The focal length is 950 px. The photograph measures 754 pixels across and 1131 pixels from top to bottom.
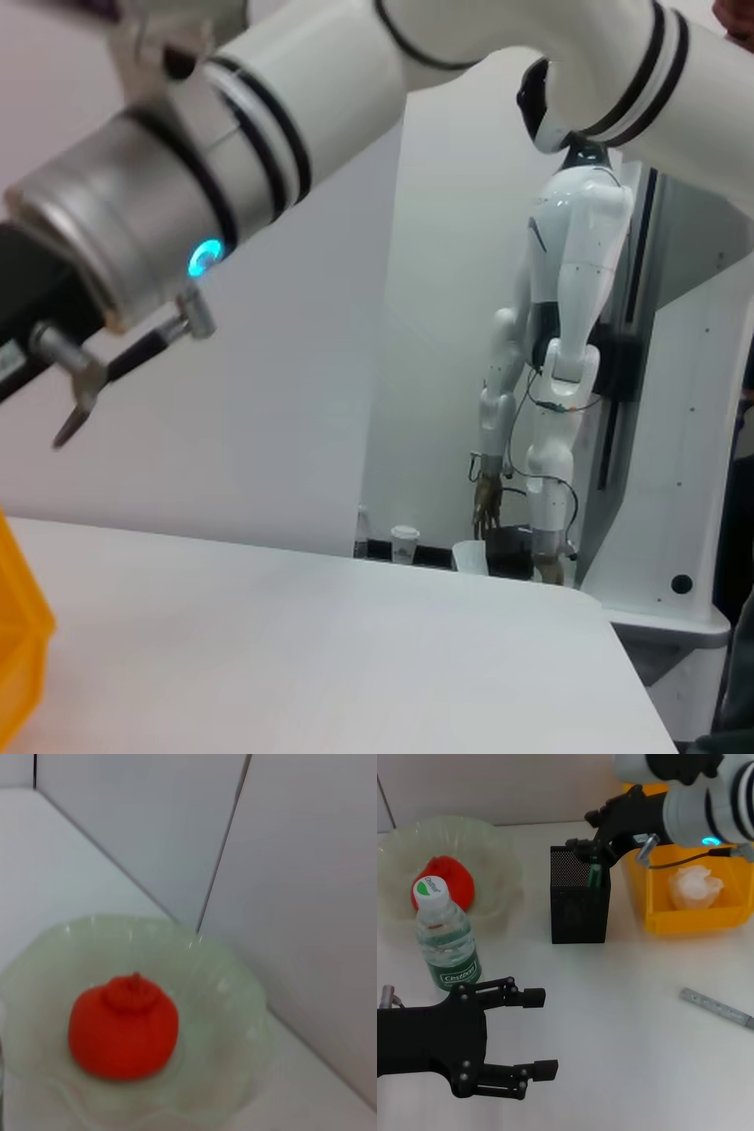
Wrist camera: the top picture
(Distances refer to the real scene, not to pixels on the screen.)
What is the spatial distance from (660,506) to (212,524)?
1.45m

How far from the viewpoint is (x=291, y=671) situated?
58.0cm

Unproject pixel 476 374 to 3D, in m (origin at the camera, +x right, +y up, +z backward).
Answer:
(0.272, 0.006, -2.625)

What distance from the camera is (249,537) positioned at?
0.81 metres

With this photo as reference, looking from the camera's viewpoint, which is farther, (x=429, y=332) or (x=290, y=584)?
(x=429, y=332)

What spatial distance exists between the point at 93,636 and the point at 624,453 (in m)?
1.62

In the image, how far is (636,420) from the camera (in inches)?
79.86

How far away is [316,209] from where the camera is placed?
0.77 meters

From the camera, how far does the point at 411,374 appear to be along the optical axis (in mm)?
2642

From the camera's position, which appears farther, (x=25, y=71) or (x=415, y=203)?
(x=415, y=203)

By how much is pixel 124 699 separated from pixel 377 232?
16.17 inches

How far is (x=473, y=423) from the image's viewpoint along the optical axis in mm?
2647

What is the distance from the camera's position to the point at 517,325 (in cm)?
226.3

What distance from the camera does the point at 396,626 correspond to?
0.66 m

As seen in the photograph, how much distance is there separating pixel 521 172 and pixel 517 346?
1.749 ft

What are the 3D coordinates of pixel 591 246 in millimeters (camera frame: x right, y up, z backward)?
(415, 255, -1882)

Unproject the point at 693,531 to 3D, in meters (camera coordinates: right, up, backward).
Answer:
(0.666, -0.327, -2.060)

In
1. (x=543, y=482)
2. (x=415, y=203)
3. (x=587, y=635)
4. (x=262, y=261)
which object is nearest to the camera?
(x=587, y=635)

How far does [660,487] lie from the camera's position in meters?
2.04

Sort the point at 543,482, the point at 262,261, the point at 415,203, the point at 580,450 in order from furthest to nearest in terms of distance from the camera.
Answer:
the point at 415,203 → the point at 580,450 → the point at 543,482 → the point at 262,261

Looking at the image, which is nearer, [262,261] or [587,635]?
[587,635]

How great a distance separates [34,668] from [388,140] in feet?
1.58

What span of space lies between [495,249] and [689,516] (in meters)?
0.89
